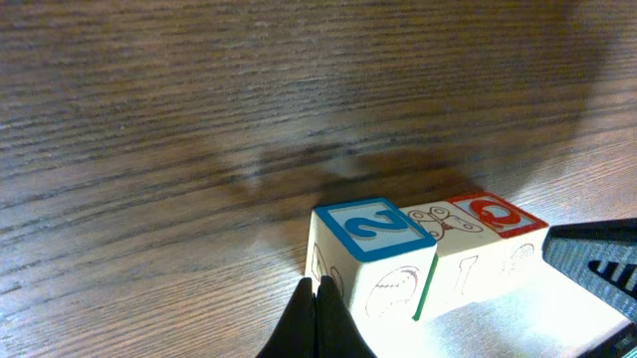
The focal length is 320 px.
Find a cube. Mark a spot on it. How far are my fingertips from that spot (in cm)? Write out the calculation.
Where the fingertips would meet: at (316, 294), depth ≈ 9.5 cm
Cube: at (370, 248), depth ≈ 9.2 cm
Forward = object depth − fingertip depth = 9.2 − 9.5 = -0.3 cm
Right of the fingertips ≈ 1.6 cm
Down from the fingertips ≈ -1.4 cm
Distance = √(forward² + right² + down²) = √((-0.3)² + 1.6² + (-1.4)²) = 2.1 cm
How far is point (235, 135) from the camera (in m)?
0.087
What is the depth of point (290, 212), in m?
0.106
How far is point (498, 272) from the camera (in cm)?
12.0
